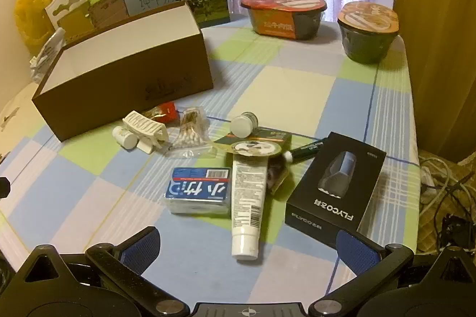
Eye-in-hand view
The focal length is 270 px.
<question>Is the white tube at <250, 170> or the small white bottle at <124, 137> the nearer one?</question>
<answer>The white tube</answer>
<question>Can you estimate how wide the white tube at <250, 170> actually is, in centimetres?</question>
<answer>3.4 centimetres</answer>
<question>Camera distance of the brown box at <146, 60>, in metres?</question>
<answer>0.407 metres</answer>
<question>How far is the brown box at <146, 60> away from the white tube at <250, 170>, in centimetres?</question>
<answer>26.3 centimetres</answer>
